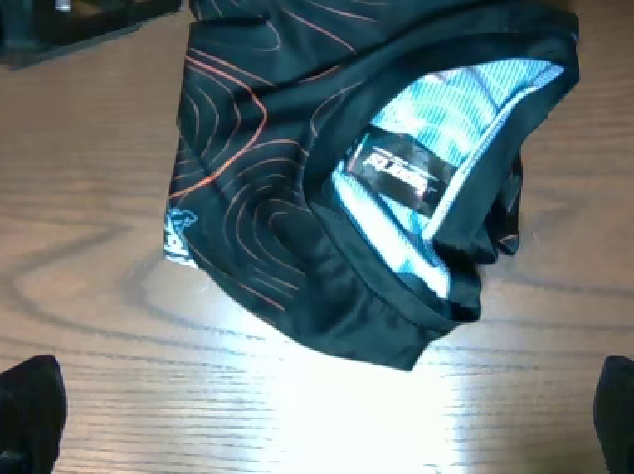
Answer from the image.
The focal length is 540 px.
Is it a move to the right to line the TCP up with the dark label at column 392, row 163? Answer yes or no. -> yes
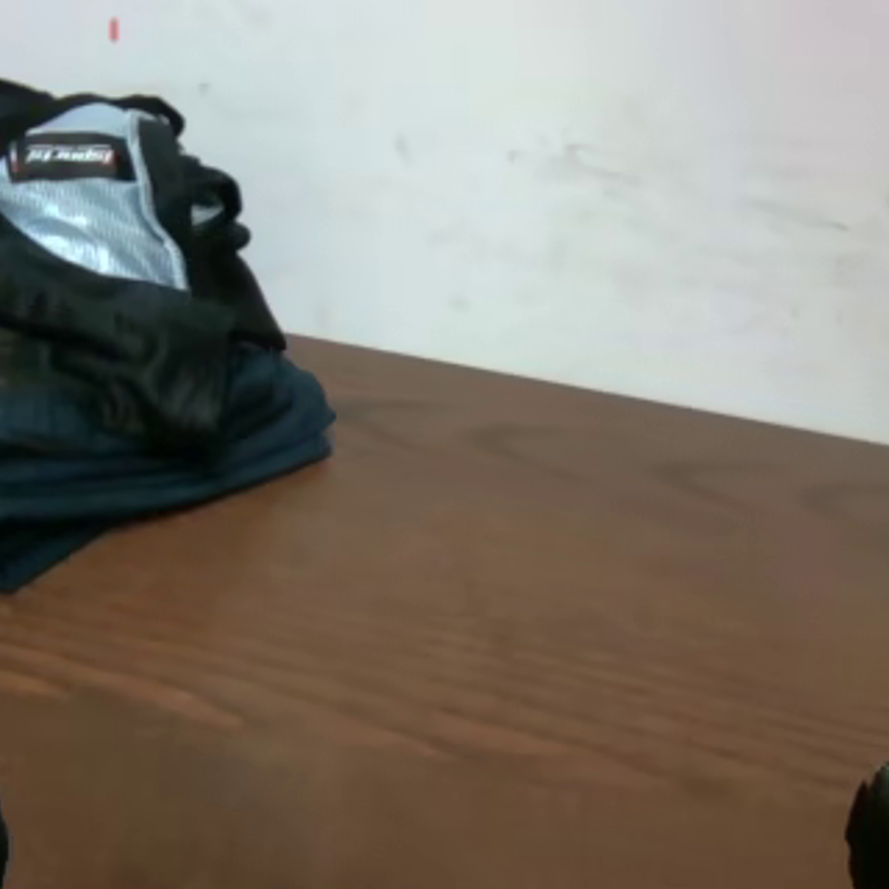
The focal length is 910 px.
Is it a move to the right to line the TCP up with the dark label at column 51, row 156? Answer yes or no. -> no
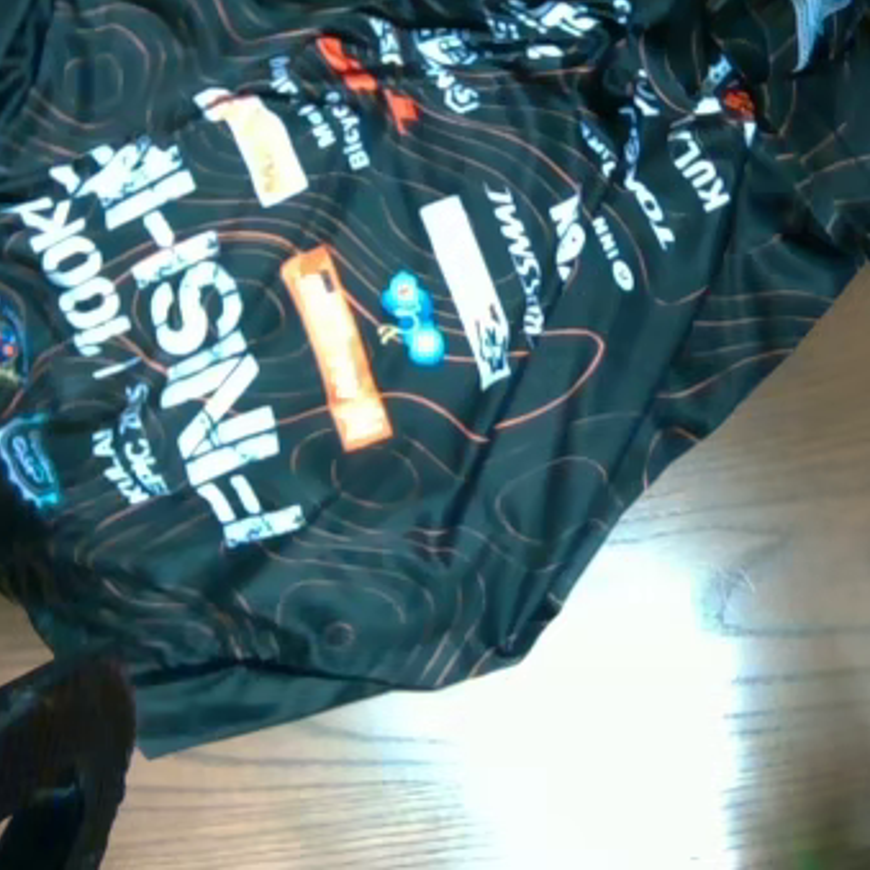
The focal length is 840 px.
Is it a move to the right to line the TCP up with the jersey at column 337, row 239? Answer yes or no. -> no
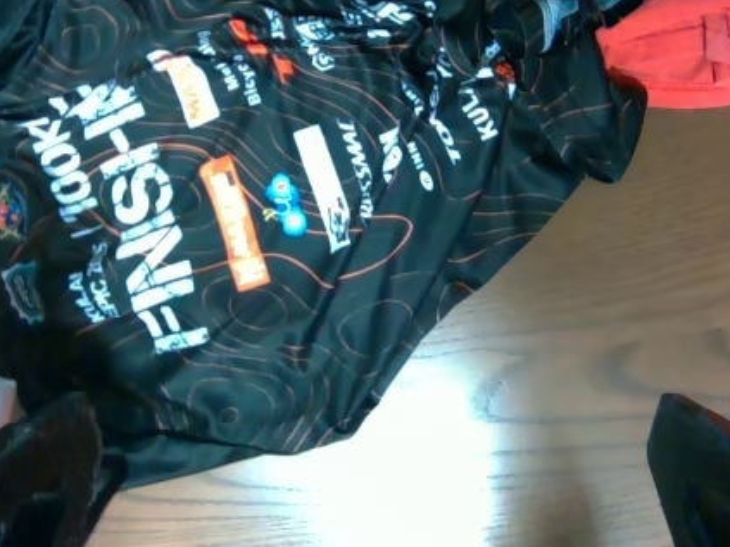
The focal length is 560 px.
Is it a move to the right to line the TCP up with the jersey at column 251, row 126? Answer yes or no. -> no
